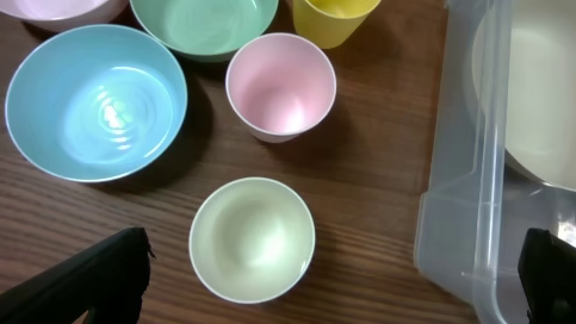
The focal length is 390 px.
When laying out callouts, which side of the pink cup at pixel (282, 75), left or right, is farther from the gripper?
Left.
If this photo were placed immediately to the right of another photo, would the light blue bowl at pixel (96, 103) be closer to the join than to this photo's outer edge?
Yes.
